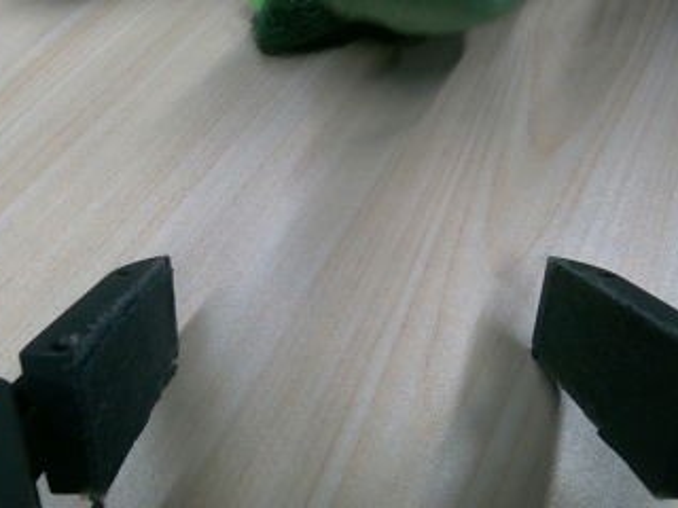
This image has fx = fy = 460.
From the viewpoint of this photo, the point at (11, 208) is 4.6 inches away.
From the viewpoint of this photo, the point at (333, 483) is 3.6 inches away.
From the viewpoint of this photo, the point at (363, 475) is 3.6 inches away.
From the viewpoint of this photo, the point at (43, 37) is 5.8 inches away.
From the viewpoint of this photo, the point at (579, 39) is 6.2 inches away.
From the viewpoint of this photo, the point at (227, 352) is 4.0 inches away.
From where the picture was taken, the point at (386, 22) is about 5.4 inches away.
